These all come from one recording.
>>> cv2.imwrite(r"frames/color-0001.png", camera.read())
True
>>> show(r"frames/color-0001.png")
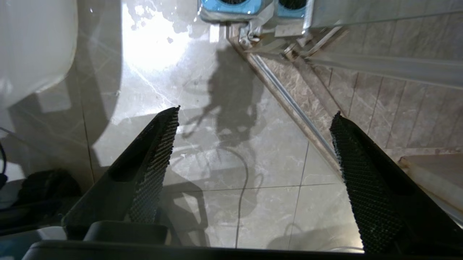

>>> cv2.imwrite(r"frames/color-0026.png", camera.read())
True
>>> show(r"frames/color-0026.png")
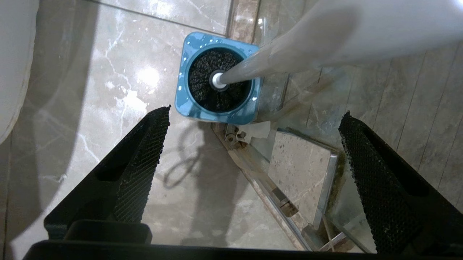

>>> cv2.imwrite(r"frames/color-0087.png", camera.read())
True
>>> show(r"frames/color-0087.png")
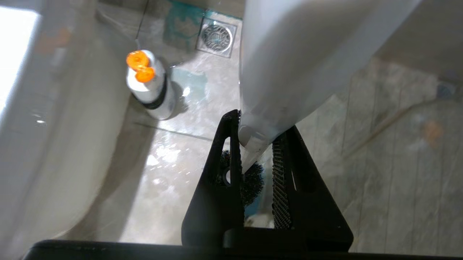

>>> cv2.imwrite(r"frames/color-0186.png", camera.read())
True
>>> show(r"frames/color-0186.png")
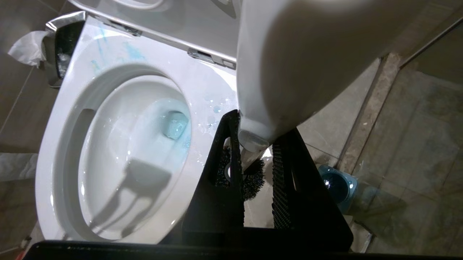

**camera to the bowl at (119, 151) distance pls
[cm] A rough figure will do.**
Approximately 60 centimeters

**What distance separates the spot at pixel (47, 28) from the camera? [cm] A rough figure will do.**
Approximately 69 centimeters

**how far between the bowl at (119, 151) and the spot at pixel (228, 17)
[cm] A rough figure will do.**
Approximately 46 centimeters

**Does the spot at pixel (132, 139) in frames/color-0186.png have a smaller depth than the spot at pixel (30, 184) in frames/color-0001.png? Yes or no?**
No

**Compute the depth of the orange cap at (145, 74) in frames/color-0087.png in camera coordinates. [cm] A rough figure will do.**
Approximately 35 centimeters

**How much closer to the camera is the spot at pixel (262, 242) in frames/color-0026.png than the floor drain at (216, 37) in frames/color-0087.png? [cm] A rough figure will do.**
12 centimeters

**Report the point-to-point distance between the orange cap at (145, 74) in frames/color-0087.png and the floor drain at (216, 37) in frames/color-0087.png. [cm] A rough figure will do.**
Approximately 37 centimeters

